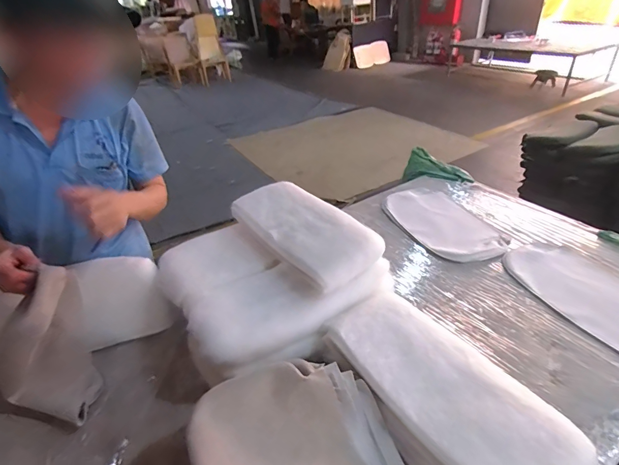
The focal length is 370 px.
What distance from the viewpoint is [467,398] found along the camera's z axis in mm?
633

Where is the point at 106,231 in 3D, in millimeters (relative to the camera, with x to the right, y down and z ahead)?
(-420, -2, 759)

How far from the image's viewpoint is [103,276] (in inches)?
34.04

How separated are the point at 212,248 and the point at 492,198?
107.4 cm

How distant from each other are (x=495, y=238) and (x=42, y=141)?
4.112 feet

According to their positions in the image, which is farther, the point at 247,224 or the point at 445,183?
the point at 445,183

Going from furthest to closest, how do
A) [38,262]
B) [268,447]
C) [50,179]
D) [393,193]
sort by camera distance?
1. [393,193]
2. [50,179]
3. [38,262]
4. [268,447]

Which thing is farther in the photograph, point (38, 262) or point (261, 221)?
point (261, 221)

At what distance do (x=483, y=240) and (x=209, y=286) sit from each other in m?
0.855

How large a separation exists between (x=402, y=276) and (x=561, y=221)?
0.656 meters

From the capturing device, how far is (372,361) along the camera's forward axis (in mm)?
704

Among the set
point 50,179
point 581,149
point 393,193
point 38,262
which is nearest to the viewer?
point 38,262

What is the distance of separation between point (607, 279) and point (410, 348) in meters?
0.679

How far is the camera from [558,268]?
1.047 metres

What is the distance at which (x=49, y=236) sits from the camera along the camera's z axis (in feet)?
2.956

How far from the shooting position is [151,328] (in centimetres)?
95.1

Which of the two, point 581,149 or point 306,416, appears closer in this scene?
point 306,416

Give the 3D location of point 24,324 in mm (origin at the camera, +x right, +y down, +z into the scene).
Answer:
(-501, 162, 645)

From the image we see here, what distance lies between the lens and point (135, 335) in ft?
3.094

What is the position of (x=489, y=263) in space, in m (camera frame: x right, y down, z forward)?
(0.536, 0.091, 1.092)

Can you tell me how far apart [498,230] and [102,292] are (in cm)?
118.6

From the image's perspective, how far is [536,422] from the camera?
0.578 metres

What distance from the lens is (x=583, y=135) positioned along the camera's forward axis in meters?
1.958
